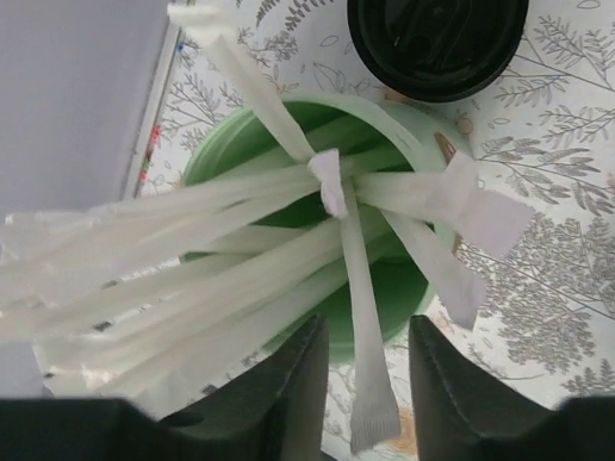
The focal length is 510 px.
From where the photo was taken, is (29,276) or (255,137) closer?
(29,276)

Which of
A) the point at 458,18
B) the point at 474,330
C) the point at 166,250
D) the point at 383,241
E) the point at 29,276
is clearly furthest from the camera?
the point at 474,330

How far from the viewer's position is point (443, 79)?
0.865 ft

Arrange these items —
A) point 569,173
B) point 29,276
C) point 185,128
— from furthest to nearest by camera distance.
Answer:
point 185,128 > point 569,173 > point 29,276

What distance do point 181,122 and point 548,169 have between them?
9.99 inches

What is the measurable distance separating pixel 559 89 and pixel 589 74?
18 millimetres

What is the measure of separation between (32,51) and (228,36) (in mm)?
249

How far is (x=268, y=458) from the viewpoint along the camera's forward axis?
63mm

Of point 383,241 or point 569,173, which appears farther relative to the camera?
point 569,173

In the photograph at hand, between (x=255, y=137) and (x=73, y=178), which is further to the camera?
(x=73, y=178)

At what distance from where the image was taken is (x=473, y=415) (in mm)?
72

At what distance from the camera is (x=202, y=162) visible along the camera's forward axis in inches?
8.02

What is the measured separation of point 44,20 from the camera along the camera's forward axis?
0.33 metres

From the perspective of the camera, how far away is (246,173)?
216 mm

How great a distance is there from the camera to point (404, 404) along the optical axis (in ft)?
1.19

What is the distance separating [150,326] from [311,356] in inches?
3.78

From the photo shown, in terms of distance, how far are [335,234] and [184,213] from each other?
0.244 feet

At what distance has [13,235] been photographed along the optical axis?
0.526 feet

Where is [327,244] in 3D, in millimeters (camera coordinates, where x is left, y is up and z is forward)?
(-10, -7, 235)

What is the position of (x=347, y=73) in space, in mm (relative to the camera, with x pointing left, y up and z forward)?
(-26, 99, 329)

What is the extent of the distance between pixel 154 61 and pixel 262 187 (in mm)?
243

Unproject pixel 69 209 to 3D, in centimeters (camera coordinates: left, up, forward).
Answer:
(18.0, 1.6, 42.2)

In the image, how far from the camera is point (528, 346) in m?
0.32
